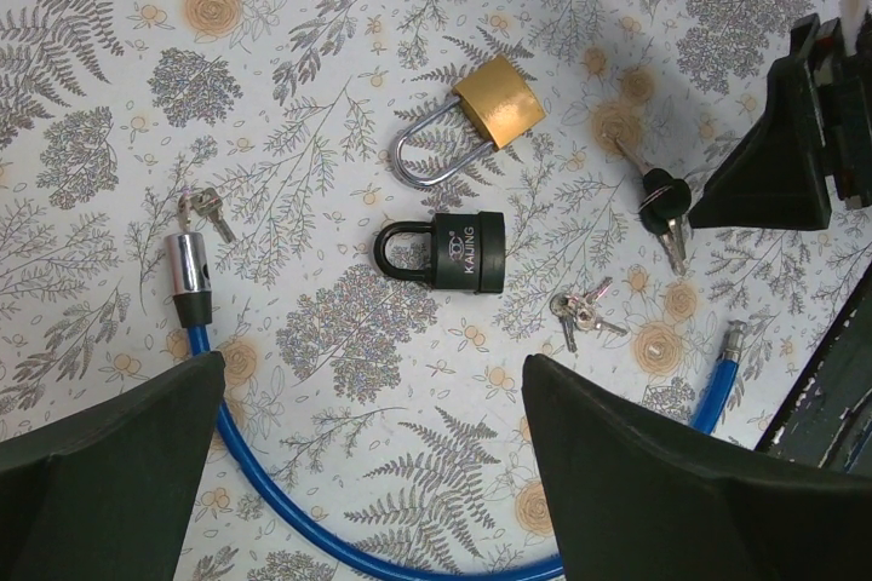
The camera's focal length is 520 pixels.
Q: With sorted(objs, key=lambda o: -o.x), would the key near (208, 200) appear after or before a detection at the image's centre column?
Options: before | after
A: after
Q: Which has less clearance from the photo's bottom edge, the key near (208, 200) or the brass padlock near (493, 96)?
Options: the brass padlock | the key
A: the key
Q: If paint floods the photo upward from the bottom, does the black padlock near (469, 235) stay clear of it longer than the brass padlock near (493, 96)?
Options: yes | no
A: no
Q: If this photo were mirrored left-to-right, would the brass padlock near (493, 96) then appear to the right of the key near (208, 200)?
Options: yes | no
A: no
